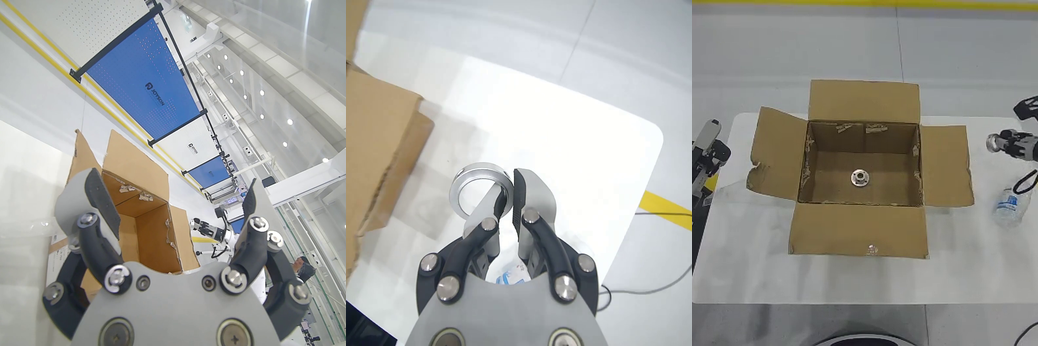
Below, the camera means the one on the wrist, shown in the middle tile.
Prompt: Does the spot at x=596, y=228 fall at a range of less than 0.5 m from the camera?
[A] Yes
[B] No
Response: A

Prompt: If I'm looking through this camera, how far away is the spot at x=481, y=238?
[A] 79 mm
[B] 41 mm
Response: A

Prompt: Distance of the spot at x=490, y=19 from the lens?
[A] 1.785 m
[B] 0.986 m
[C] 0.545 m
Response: B

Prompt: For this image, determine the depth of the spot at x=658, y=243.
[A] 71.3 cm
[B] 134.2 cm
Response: A

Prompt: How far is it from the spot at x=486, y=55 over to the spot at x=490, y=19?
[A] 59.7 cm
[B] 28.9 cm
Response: B

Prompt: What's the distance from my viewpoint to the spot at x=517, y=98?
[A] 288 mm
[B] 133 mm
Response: A

